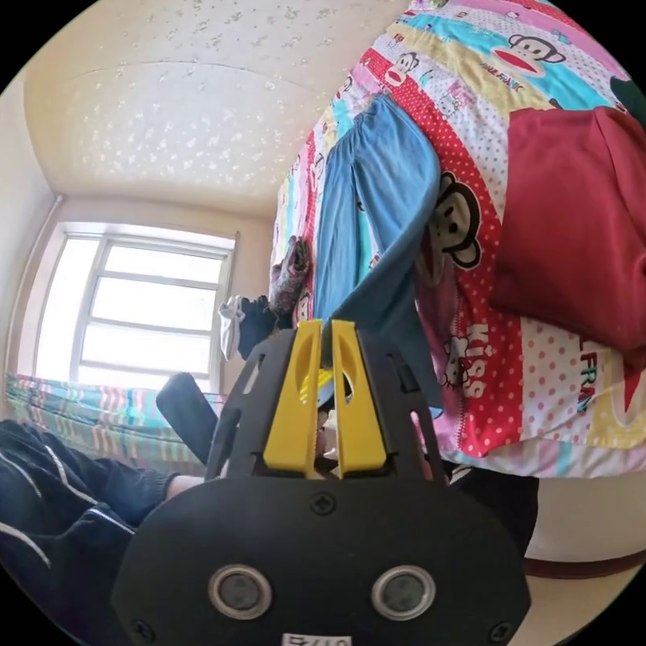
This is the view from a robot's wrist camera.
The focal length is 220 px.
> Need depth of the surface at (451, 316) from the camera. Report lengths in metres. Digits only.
0.245
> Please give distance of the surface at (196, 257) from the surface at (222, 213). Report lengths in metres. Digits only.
0.382
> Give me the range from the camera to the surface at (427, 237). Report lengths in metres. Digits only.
0.301
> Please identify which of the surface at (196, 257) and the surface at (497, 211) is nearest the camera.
surface at (497, 211)
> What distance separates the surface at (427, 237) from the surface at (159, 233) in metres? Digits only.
1.734
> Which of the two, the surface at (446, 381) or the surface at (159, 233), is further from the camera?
surface at (159, 233)
